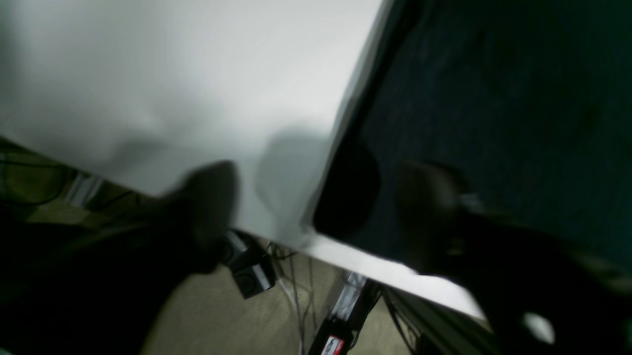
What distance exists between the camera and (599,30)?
15.9 centimetres

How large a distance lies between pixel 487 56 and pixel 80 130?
0.707 feet

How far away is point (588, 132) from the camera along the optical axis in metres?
0.161

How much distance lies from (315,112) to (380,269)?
9.2cm

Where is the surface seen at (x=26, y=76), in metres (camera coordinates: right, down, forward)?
(-0.140, -0.049, 0.124)

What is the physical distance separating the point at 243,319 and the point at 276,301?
114 mm

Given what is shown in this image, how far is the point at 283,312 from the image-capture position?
0.845 meters

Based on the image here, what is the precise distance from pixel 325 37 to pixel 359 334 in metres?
0.989

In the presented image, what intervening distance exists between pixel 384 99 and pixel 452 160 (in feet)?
0.172

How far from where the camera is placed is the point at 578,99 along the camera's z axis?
15.9cm

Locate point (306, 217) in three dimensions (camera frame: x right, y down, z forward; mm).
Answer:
(-8, 19, 139)

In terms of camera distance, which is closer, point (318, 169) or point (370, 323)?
point (318, 169)

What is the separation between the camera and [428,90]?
0.481ft

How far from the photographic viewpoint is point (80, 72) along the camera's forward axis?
0.127 meters

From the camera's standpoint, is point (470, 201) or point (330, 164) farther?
point (330, 164)

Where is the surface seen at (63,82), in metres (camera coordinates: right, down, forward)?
(-0.123, -0.047, 0.126)

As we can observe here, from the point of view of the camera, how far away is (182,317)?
81.3 centimetres

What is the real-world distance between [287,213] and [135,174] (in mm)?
76

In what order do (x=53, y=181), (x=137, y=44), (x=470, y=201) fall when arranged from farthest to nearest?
(x=53, y=181) > (x=137, y=44) > (x=470, y=201)

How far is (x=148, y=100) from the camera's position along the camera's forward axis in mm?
130

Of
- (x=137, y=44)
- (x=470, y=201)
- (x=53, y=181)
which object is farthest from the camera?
(x=53, y=181)

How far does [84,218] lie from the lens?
0.713m

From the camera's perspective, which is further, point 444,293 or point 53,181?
point 53,181
